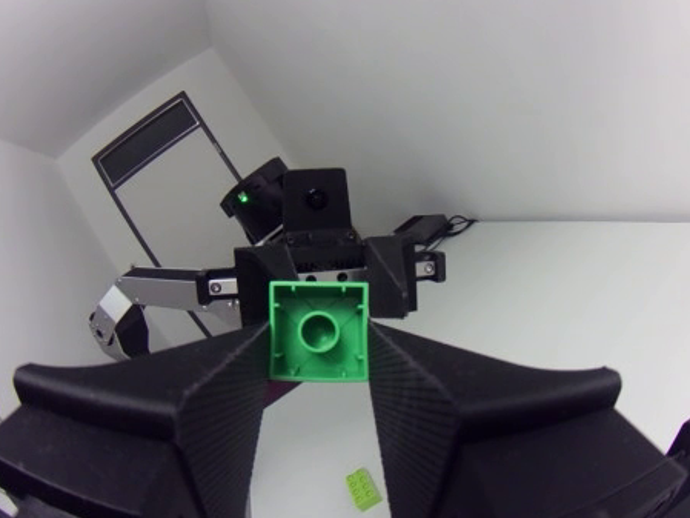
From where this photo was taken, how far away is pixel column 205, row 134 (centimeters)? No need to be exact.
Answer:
Roughly 273 cm.
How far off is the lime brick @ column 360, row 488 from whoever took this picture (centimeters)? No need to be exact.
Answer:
About 40 cm.
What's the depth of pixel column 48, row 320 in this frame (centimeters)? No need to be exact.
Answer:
133 cm from the camera.
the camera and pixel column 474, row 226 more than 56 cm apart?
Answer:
Yes.
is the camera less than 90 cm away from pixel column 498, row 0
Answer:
Yes.
